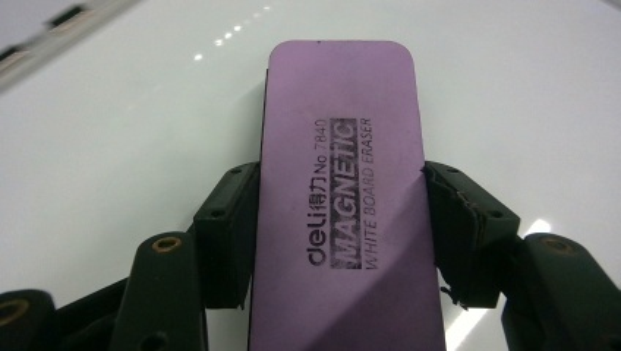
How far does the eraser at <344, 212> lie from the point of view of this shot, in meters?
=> 0.084 m
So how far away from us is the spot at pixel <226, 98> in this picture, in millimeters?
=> 139 mm
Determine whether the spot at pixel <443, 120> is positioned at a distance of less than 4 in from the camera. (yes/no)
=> No
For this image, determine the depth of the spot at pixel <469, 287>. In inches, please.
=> 2.7 in
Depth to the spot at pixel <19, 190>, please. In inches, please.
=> 5.0 in
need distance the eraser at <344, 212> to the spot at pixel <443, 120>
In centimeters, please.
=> 7.6 cm
